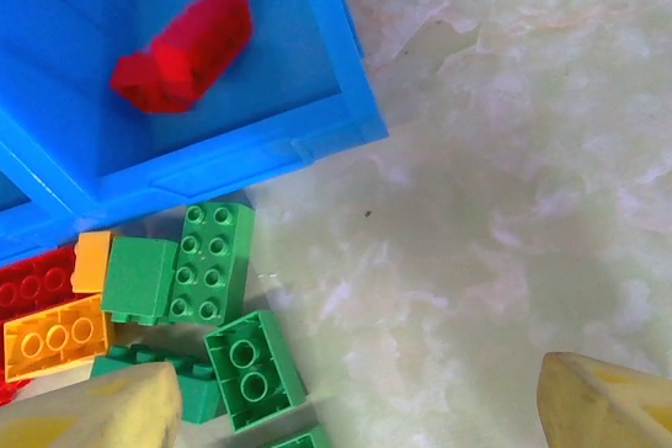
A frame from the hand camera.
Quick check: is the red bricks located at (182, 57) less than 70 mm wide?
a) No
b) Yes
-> b) Yes
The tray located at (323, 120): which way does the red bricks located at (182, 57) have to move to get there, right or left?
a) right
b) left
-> a) right
